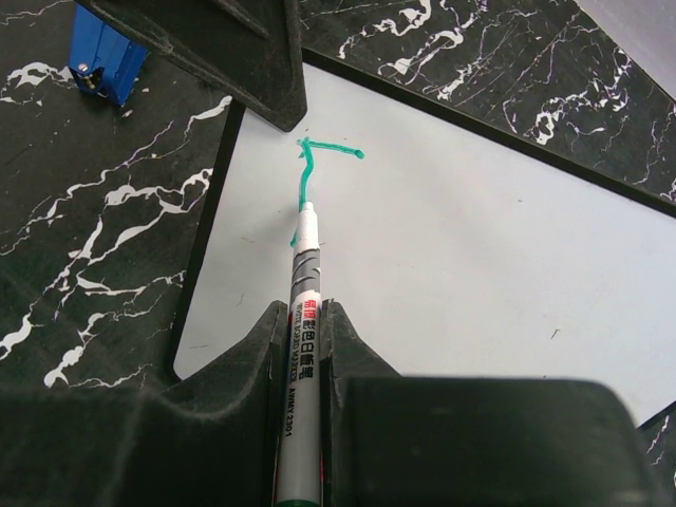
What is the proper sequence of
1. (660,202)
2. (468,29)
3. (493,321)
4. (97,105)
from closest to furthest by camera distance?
(660,202) < (493,321) < (97,105) < (468,29)

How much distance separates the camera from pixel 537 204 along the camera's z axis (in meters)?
0.198

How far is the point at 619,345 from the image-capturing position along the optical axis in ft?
0.813

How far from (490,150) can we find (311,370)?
0.118 metres

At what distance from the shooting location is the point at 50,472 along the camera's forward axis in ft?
0.094

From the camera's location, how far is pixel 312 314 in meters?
0.139

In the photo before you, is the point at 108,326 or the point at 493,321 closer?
the point at 493,321

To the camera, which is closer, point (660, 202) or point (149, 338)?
point (660, 202)

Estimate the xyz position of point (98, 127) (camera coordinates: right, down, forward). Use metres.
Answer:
(-0.170, -0.090, 0.321)

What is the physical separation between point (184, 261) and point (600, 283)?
9.95 inches

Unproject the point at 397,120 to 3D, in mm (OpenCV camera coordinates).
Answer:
(23, -52, 179)

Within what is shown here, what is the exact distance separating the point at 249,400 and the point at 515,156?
15.6 cm

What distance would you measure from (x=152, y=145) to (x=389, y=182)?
21.2 centimetres

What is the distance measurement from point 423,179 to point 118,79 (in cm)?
23.6

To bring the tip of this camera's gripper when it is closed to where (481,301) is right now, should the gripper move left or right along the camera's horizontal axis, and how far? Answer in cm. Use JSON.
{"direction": "right", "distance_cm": 8.2}

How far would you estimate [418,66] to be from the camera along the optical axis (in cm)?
43.0

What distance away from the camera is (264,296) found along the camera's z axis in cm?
23.6

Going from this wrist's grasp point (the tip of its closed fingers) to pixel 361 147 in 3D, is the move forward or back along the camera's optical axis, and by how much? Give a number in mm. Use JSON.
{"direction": "forward", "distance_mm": 38}

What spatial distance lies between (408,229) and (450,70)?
11.63 inches

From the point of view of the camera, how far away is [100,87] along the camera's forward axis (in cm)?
32.2

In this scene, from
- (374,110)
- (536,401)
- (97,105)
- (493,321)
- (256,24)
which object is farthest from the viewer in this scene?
(97,105)

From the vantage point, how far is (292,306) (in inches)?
5.64

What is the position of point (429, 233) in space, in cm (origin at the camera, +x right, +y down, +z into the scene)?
(4.1, -0.9, 20.9)

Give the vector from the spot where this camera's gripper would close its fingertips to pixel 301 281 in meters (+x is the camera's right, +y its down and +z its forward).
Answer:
(-0.001, -0.010, 0.002)

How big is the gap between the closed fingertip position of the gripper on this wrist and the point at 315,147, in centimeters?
7.4

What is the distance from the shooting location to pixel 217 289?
0.235 m

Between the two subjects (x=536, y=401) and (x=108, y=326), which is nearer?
(x=536, y=401)
